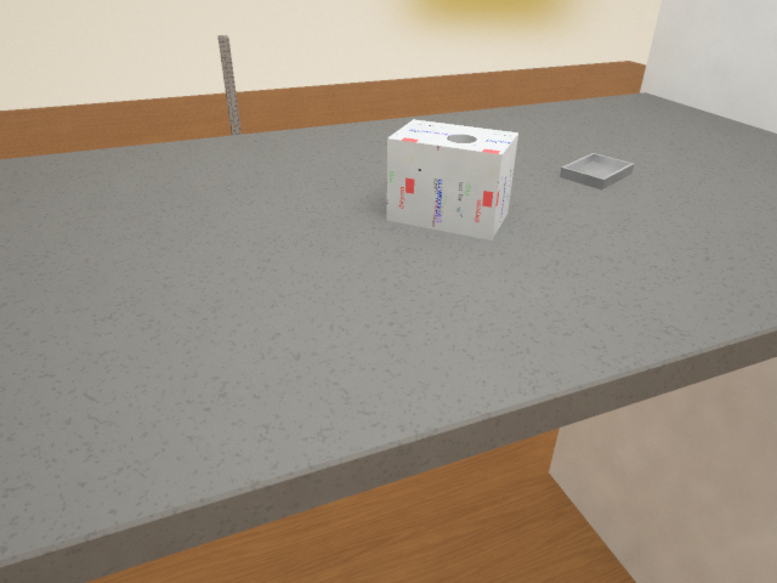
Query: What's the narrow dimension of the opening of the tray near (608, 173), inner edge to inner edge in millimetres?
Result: 42 millimeters
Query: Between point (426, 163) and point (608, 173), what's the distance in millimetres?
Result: 243 millimeters
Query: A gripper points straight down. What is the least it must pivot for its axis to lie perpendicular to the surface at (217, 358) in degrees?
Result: 0°
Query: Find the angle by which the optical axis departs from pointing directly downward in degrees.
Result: 58°
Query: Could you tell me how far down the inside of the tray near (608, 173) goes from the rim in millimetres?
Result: 8 millimeters
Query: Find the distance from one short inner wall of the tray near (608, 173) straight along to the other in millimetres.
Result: 60 millimeters
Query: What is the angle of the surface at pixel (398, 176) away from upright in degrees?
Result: 0°
